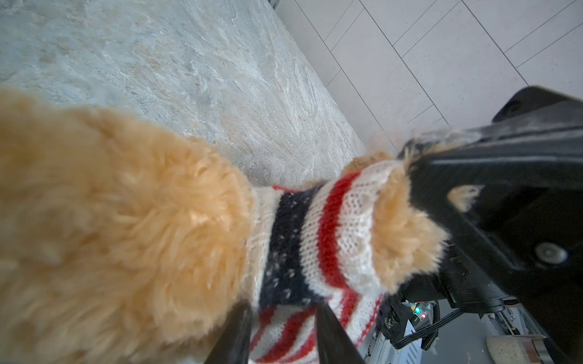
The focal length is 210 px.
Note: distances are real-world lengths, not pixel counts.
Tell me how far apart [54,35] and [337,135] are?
0.463m

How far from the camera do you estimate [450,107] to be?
1.729ft

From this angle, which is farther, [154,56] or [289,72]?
[289,72]

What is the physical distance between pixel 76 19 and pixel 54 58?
71 millimetres

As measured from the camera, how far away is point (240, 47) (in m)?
0.427

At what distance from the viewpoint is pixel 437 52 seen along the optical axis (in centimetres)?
51.5

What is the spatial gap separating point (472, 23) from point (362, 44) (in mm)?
228

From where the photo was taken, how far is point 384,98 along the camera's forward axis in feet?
1.957

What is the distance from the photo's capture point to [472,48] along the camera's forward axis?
0.482 metres

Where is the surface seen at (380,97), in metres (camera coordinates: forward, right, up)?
(0.600, 0.245, 0.216)

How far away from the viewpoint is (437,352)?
341 millimetres

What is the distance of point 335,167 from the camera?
1.418 ft

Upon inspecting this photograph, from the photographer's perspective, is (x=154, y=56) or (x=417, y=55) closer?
(x=154, y=56)

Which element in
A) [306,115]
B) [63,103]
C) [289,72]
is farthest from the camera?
[289,72]

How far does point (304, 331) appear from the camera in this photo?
3.60 inches

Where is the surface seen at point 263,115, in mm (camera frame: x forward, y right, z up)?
(365, -50, 106)

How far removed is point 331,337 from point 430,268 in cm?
4.6

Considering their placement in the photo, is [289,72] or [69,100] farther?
[289,72]

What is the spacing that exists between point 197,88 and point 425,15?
54.2 centimetres

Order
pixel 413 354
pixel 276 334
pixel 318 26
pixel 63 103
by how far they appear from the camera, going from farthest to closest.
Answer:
pixel 318 26
pixel 413 354
pixel 63 103
pixel 276 334

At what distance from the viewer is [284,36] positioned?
23.91 inches

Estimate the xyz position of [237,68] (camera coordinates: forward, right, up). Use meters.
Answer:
(0.383, -0.099, 0.190)

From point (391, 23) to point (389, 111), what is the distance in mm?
194
